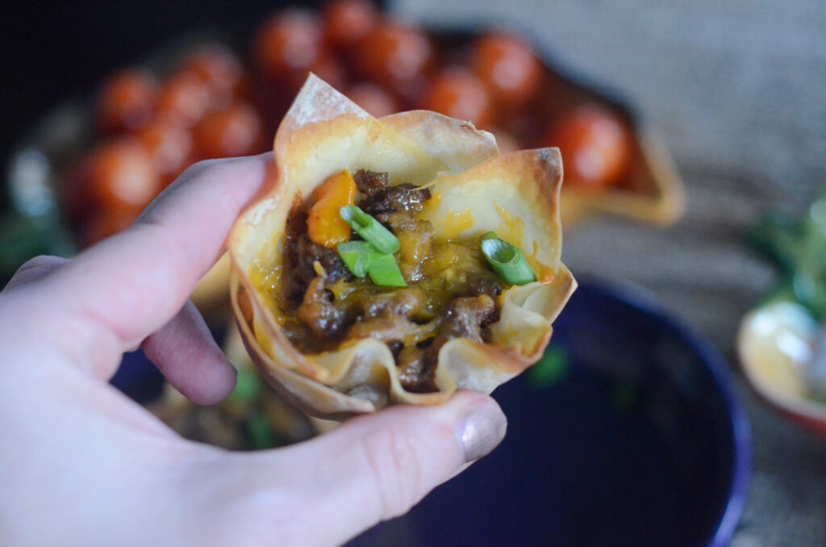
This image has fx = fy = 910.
(1) Give me the width of the wonton cup appetizer at (396,259), please.
Solution: 0.059 m
(2) Give me the width of the crispy wonton wrapper at (462,197), please.
Solution: 0.063 m
(3) Give me the width of the cherry tomato at (592,146), please.
Solution: 0.025 m
(4) Tell which is farther away: the cherry tomato at (592,146) or the sliced green onion at (369,229).
Solution: the cherry tomato
